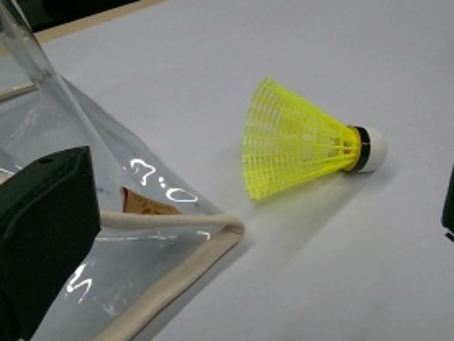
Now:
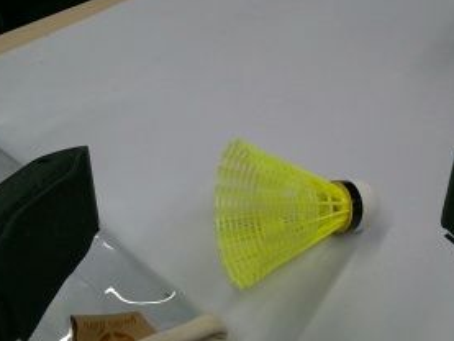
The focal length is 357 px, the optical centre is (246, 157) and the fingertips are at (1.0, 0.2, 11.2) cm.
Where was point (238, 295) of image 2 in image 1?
[257, 210]
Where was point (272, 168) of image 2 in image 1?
[295, 110]
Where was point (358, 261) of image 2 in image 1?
[363, 197]
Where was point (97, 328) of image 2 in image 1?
[142, 201]
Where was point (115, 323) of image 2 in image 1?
[155, 205]
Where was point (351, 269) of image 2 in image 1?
[356, 202]
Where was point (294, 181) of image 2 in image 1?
[312, 123]
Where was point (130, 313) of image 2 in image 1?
[166, 204]
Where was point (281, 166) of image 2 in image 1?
[303, 108]
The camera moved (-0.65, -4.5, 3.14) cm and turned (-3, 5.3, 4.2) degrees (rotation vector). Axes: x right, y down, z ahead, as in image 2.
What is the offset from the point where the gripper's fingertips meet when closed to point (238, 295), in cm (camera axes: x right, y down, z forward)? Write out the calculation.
Same point in image 1: (257, 210)
Lens distortion: small
Corrected for the turn = (257, 210) rotated by (3, -5.3, -4.2) degrees = (227, 191)
Parallax in y = 191 - 295 = -104 px
Pixels from centre = 191 - 157 = 34 px
Depth = (focal length · move down - pixels from centre · move ahead) / parallax = (357 · (-4.5) - 34 · 3.14) / (-104) = (-1606.5 - 106.76) / (-104) = -1713.26 / (-104) = 16.5 cm
Right of the camera = (x - centre x) · depth / focal length = (238 - 246) · 16.5 / 357 = -0.4 cm
Down from the camera = (y - centre y) · depth / focal length = (295 - 157) · 16.5 / 357 = 6.4 cm
Offset = (right, down, depth) - fingertips = (-0.4, 6.4, 16.5) - (1.0, 0.2, 11.2) = (-1.4, 6.2, 5.3) cm
Would the fingertips close on that exact spot? no
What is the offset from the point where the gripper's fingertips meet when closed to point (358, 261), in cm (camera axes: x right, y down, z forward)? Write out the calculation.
Same point in image 1: (363, 197)
Lens distortion: small
Corrected for the turn = (363, 197) rotated by (3, -5.3, -4.2) degrees = (329, 170)
Parallax in y = 170 - 261 = -91 px
Pixels from centre = 170 - 157 = 13 px
Depth = (focal length · move down - pixels from centre · move ahead) / parallax = (357 · (-4.5) - 13 · 3.14) / (-91) = (-1606.5 - 40.82) / (-91) = -1647.32 / (-91) = 18.1 cm
Right of the camera = (x - centre x) · depth / focal length = (358 - 246) · 18.1 / 357 = 5.7 cm
Down from the camera = (y - centre y) · depth / focal length = (261 - 157) · 18.1 / 357 = 5.3 cm
Offset = (right, down, depth) - fingertips = (5.7, 5.3, 18.1) - (1.0, 0.2, 11.2) = (4.7, 5.1, 6.9) cm
Would the fingertips close on that exact spot? no
